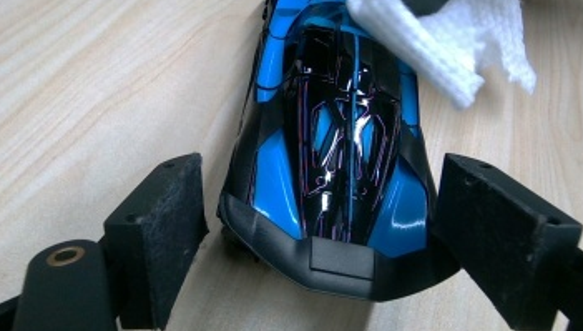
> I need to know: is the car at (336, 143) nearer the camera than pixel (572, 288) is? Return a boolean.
False
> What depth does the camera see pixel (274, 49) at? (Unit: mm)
119 mm
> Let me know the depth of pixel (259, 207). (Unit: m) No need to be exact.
0.09 m
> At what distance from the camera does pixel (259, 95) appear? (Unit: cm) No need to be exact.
10 cm
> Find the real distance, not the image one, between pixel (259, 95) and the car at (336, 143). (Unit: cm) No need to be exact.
3 cm
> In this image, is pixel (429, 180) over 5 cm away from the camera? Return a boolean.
True
